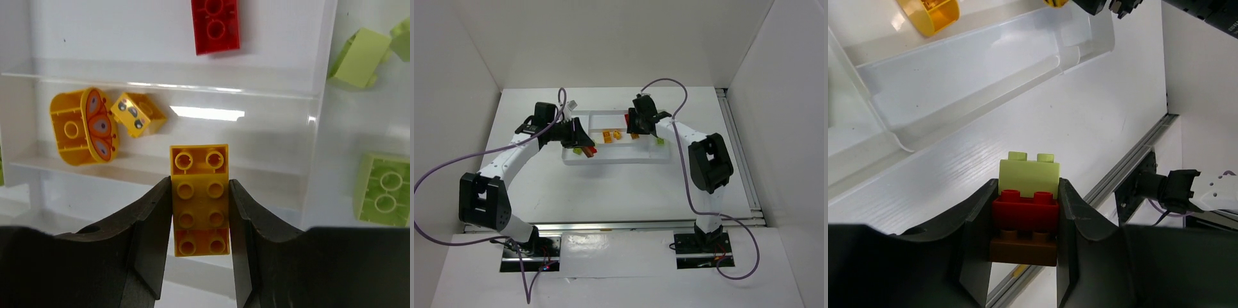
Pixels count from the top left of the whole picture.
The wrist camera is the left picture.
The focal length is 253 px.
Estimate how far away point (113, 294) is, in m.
0.06
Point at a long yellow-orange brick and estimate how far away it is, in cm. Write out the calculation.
Pixel: (200, 200)
Opposite edges: (199, 145), (201, 256)
Span in pixels = √((201 − 199)² + (256 − 145)²) = 111 px
Real span ≈ 6.0 cm
Depth = focal length × real span ÷ span in pixels = 253 × 6.0 ÷ 111 = 13.7 cm
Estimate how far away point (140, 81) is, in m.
0.22
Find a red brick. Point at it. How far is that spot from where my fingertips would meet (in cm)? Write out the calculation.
Where the fingertips would meet: at (200, 184), depth ≈ 14.9 cm
Red brick: at (216, 24), depth ≈ 17.5 cm
Forward = object depth − fingertip depth = 17.5 − 14.9 = 2.6 cm
Right of the fingertips ≈ 1.0 cm
Down from the fingertips ≈ -10.8 cm
Distance = √(forward² + right² + down²) = √(2.6² + 1.0² + (-10.8)²) = 11.2 cm
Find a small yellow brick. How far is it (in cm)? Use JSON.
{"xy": [138, 115], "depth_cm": 18.9}
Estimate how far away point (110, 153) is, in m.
0.21
